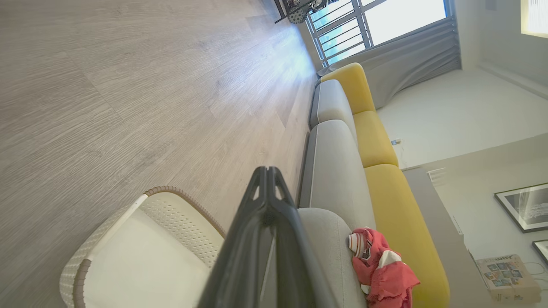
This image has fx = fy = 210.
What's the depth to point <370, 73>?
328.4 cm

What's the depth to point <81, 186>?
39.1 cm

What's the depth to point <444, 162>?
203.0 cm

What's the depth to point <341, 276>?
53.7 cm

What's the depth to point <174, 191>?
40.1 cm

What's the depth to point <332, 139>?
154.1 cm

